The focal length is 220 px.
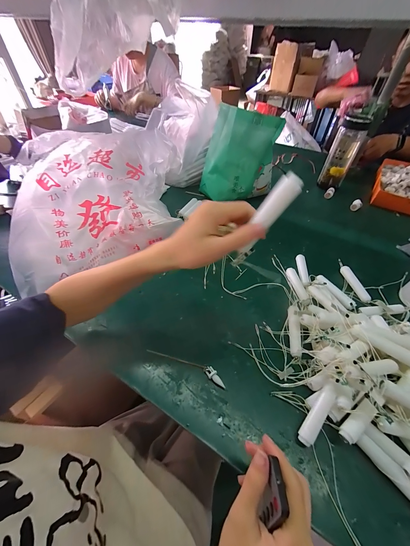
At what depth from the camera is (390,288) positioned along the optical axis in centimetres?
46.3

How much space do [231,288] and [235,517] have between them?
33.0 centimetres

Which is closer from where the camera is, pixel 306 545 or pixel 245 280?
pixel 306 545

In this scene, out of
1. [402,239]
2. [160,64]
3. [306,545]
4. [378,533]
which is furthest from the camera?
[160,64]

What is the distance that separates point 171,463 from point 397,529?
40.5 cm

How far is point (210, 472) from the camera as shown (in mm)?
464

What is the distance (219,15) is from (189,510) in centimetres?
87.5

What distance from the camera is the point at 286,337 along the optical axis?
370 mm

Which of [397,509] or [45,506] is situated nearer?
[45,506]

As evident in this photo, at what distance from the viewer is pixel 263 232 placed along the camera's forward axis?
220 millimetres

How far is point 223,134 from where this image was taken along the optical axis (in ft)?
1.921

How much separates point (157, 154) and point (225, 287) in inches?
13.76

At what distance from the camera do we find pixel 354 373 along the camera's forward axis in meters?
0.286

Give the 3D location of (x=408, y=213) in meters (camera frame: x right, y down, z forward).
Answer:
(0.603, -0.178, 0.644)

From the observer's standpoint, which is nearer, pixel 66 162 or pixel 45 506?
pixel 45 506

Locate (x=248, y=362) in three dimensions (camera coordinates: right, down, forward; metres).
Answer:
(0.071, 0.146, 0.353)

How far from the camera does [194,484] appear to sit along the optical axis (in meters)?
0.449

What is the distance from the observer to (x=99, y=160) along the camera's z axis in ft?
1.411

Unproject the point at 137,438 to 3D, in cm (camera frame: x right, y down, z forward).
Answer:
(-16.3, 39.8, 52.3)

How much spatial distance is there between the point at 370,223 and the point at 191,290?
22.08 inches

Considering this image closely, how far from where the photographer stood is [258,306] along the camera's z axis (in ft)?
1.411

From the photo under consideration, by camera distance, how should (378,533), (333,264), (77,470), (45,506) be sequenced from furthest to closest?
(333,264) > (77,470) > (378,533) > (45,506)

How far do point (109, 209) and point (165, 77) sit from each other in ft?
3.882
